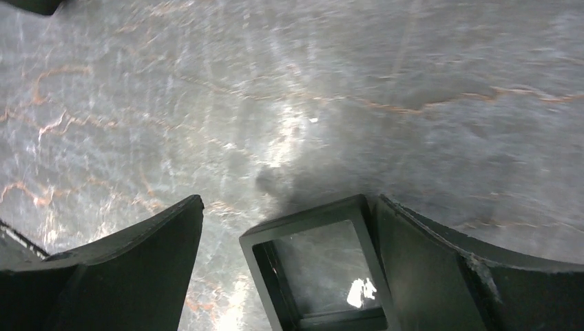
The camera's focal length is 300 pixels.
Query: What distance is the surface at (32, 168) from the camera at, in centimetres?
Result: 25.9 centimetres
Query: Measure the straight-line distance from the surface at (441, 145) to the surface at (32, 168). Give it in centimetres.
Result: 32.1 centimetres
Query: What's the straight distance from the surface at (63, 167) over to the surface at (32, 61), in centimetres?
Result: 8.8 centimetres
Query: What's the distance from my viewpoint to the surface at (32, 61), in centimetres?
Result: 23.8 centimetres
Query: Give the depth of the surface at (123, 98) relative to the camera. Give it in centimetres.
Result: 20.8 centimetres
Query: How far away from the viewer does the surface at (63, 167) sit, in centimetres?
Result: 24.3 centimetres
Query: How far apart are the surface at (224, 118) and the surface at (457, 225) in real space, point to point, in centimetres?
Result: 13.8 centimetres
